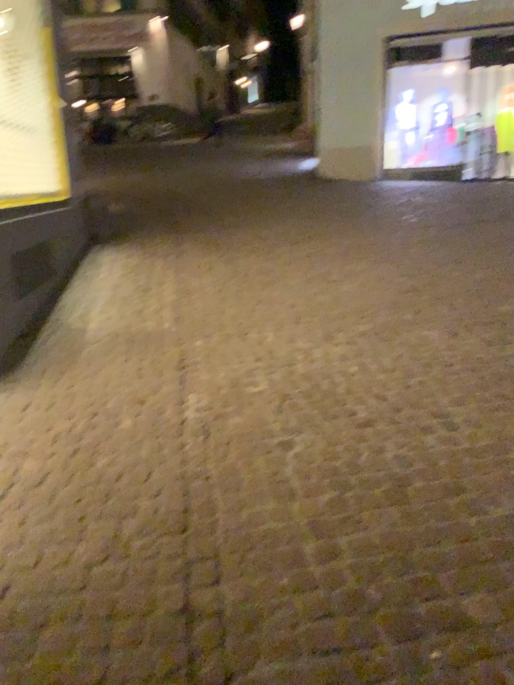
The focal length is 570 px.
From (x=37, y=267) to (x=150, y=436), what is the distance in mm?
1822

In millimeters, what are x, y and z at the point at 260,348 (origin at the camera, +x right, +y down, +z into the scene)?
(22, 76, 3334)

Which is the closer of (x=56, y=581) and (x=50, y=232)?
(x=56, y=581)

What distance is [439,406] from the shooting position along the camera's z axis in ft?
8.73

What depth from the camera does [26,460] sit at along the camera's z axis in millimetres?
2268

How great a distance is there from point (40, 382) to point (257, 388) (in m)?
1.11

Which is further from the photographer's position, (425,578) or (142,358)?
(142,358)

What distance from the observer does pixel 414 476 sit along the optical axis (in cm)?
216

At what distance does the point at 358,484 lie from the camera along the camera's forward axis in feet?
6.95

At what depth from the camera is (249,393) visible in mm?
2826

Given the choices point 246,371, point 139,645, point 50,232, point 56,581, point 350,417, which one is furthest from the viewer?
point 50,232

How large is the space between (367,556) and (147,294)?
9.46ft

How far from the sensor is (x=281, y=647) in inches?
58.4

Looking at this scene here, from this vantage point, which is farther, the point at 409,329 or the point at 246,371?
the point at 409,329

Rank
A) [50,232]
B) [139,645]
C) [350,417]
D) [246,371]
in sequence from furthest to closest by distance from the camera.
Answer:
1. [50,232]
2. [246,371]
3. [350,417]
4. [139,645]

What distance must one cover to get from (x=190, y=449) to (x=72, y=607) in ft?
2.84

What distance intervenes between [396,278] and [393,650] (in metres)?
3.38

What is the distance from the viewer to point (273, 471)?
87.4 inches

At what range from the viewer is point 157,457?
7.60 feet

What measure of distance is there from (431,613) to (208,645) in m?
0.62

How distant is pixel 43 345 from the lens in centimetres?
334

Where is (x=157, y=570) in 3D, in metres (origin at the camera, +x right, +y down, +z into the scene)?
(-0.30, 0.72, 1.74)

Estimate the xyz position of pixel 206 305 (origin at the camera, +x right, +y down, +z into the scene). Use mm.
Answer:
(-353, -213, 4023)
